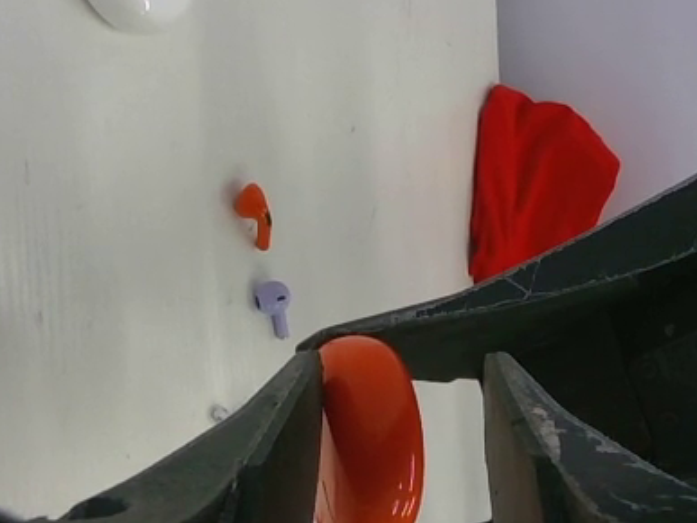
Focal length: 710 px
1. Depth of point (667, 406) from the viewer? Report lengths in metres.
approx. 0.181 m
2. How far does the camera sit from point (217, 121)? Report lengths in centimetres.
approx. 30.5 cm
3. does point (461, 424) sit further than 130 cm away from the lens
no
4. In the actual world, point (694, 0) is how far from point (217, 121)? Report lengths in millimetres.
approx. 647 mm
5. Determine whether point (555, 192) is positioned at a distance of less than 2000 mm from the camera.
yes
